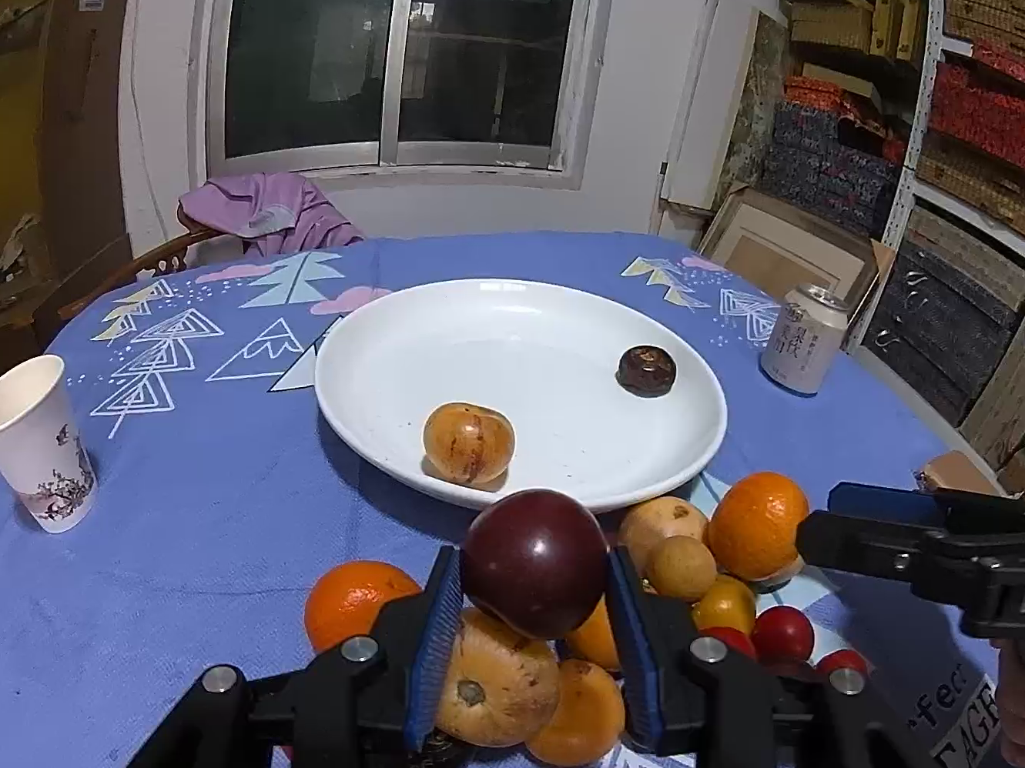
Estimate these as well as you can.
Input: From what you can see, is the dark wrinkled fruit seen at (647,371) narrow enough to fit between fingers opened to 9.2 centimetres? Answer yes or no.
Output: yes
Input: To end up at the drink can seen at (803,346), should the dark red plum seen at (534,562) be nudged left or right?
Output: right
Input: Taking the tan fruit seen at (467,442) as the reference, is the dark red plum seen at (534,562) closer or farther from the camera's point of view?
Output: closer
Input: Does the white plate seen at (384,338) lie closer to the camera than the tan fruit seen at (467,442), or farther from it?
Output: farther
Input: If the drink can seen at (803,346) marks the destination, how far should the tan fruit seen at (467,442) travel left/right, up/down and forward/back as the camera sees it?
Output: right: 26.3 centimetres; up: 8.4 centimetres; forward: 14.7 centimetres
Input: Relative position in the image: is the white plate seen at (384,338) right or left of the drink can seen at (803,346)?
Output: left
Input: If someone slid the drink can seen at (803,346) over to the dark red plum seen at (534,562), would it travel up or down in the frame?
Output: down
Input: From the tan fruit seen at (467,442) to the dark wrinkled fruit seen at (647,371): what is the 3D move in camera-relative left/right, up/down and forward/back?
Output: right: 10.7 centimetres; up: 4.9 centimetres; forward: 10.5 centimetres
